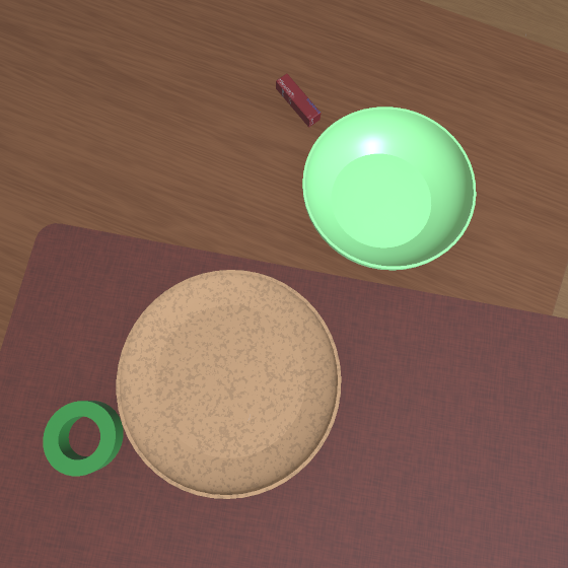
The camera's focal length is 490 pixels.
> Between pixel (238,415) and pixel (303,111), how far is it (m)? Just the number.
0.27
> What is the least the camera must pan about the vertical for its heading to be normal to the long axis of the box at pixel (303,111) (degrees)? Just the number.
53
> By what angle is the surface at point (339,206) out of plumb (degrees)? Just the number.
90
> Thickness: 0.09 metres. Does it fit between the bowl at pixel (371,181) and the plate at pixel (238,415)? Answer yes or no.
No
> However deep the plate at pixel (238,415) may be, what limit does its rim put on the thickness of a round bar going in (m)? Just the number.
0.17
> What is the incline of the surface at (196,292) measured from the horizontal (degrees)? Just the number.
26
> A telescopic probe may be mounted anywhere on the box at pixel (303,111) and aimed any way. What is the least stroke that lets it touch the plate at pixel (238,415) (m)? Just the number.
0.15
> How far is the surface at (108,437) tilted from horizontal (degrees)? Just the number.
0
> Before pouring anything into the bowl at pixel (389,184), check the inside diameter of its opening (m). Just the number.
0.14
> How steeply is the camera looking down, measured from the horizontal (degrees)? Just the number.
78
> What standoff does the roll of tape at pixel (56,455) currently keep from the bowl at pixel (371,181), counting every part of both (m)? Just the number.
0.22
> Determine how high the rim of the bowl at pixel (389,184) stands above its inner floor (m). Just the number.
0.03
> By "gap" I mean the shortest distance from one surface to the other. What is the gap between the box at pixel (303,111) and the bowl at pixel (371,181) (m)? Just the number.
0.03
